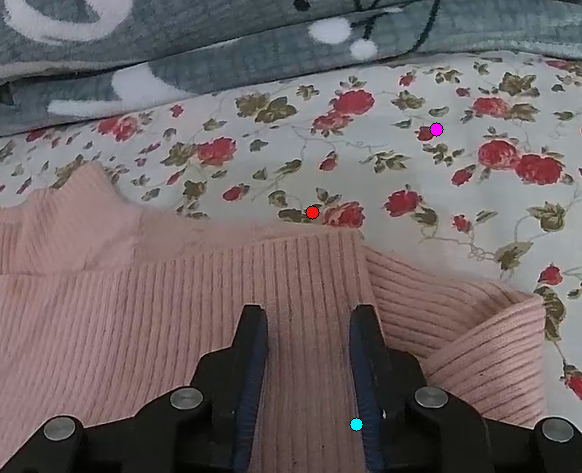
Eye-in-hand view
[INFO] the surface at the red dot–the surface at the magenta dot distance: 7.3 cm
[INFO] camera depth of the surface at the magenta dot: 18.3 cm
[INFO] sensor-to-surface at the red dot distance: 16.9 cm
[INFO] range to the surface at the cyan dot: 10.0 cm
